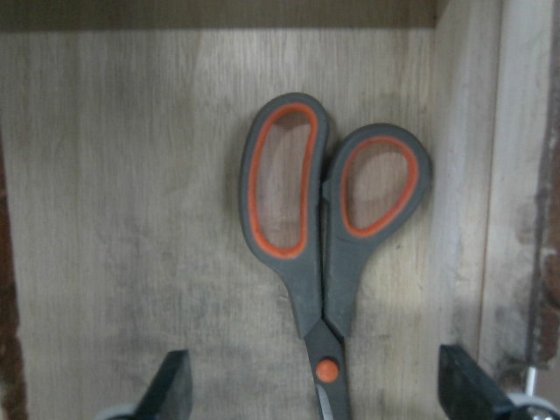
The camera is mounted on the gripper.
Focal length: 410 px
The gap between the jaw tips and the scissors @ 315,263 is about 3.7 cm.
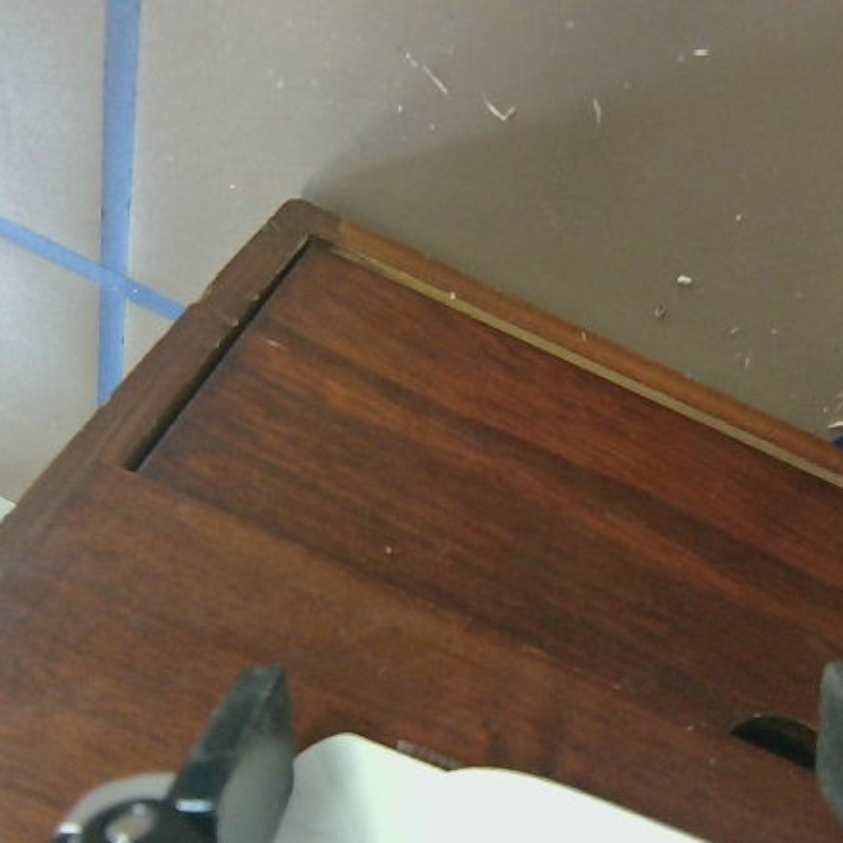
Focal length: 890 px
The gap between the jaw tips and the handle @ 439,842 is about 3.5 cm.
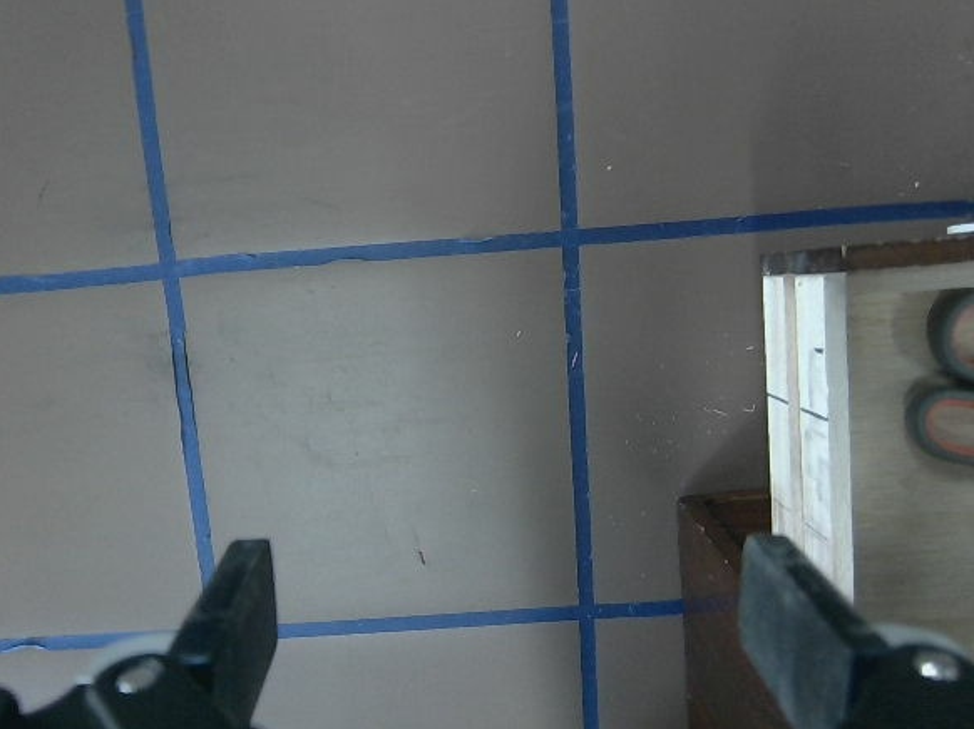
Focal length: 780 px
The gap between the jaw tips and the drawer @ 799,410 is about 21.0 cm.
